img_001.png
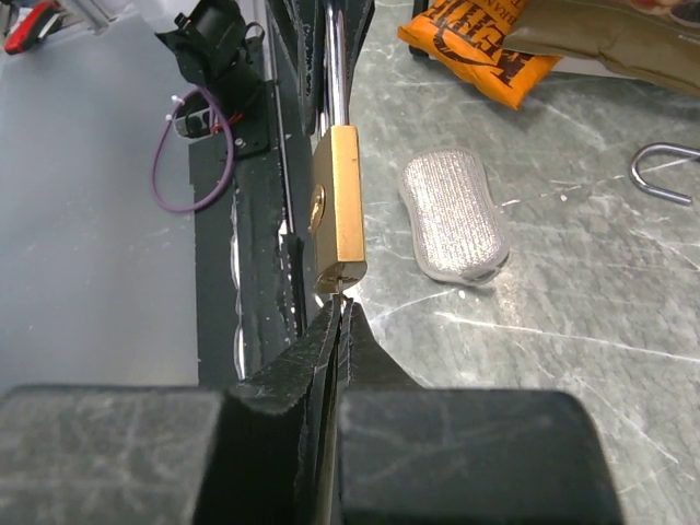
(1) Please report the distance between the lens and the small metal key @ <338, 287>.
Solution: 15.0 centimeters
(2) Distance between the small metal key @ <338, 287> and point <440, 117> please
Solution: 40.6 centimeters
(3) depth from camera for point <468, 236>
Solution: 42.7 centimeters
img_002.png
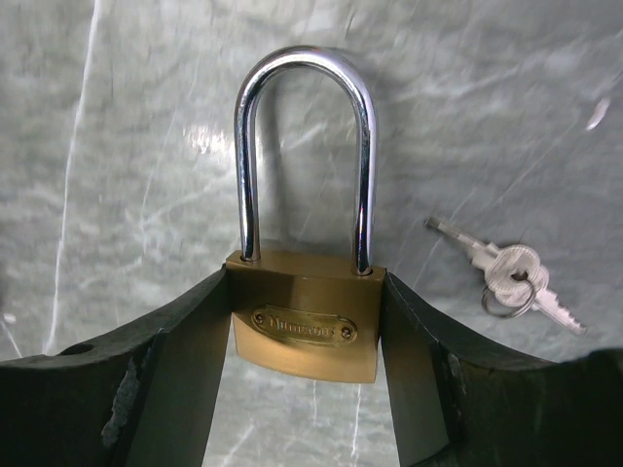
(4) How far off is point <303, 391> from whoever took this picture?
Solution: 19.9 centimeters
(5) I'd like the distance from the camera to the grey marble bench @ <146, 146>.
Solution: 14.6 centimeters
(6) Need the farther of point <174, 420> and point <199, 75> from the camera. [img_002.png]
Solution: point <199, 75>
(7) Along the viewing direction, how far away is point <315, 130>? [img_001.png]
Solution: 19.2 centimeters
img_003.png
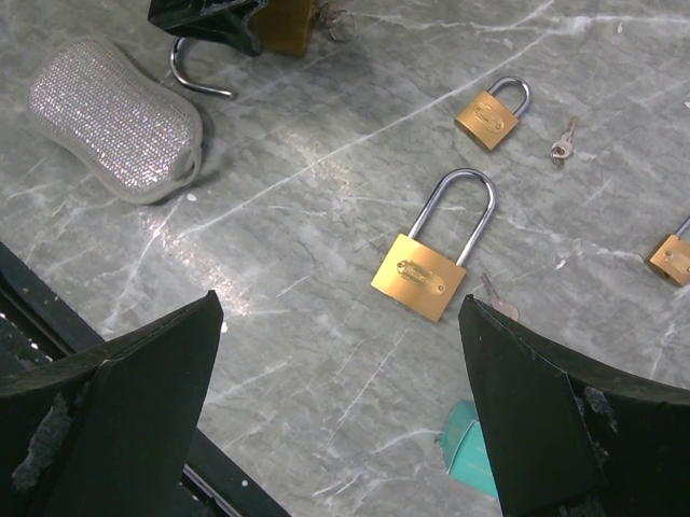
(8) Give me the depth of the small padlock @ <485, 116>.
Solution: 31.3 centimeters
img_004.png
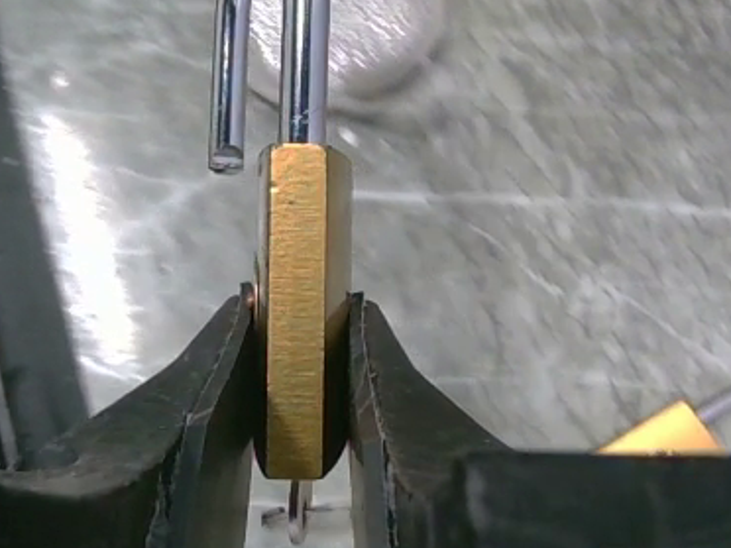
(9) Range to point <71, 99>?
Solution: 32.7 centimeters
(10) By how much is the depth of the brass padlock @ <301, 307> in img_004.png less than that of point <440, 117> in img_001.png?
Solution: 38.4 centimeters
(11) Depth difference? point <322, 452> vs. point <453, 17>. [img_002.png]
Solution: 11.5 centimeters
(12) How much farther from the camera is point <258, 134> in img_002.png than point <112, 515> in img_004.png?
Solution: 7.5 centimeters
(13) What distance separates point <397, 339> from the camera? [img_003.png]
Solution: 32.2 centimeters
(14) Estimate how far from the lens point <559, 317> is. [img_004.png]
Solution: 31.8 centimeters
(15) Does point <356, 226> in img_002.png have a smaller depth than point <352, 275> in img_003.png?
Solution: yes
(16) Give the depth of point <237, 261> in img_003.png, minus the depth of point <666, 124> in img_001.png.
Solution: -9.8 centimeters
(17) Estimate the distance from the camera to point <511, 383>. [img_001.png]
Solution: 38.6 centimeters
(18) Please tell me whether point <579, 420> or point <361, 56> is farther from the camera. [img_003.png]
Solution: point <361, 56>
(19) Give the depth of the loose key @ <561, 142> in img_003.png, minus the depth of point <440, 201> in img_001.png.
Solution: -13.0 centimeters
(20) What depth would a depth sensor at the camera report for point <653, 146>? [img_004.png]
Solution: 33.3 centimeters
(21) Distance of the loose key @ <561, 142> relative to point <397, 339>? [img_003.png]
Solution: 19.3 centimeters
